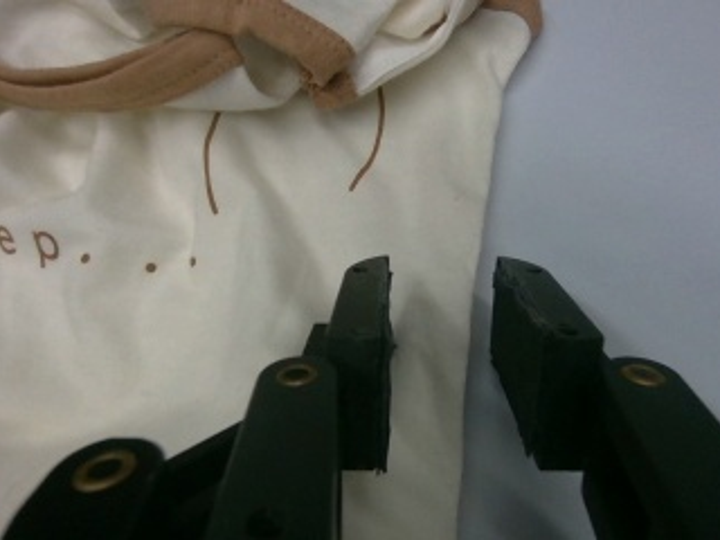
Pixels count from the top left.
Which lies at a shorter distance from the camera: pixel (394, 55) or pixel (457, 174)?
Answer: Pixel (457, 174).
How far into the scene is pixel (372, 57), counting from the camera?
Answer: 5.1 inches.
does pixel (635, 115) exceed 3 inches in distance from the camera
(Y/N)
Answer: Y.
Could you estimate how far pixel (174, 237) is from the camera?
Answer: 4.7 inches.
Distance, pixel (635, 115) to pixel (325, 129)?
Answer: 3.3 inches.
